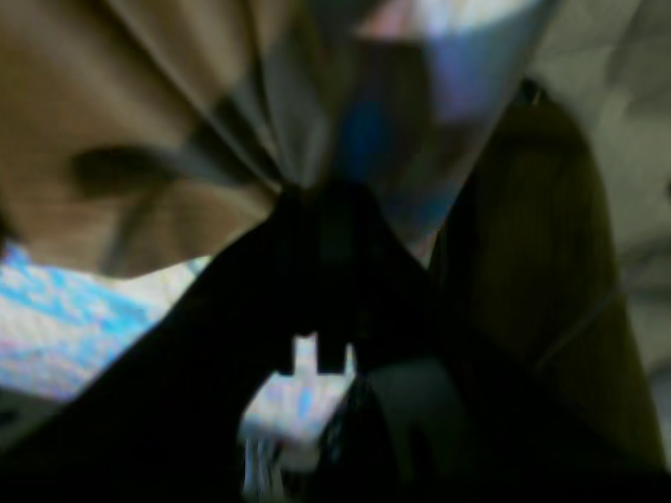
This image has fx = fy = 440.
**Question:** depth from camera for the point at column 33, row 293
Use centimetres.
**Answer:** 22.0cm

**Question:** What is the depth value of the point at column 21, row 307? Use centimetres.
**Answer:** 24.3cm

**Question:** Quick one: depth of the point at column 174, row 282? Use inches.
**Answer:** 7.0in

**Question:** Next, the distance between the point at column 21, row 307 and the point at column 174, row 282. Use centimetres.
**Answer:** 12.9cm

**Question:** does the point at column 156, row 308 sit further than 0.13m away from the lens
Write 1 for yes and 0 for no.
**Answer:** 1

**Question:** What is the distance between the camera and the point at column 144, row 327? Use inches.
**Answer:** 9.3in

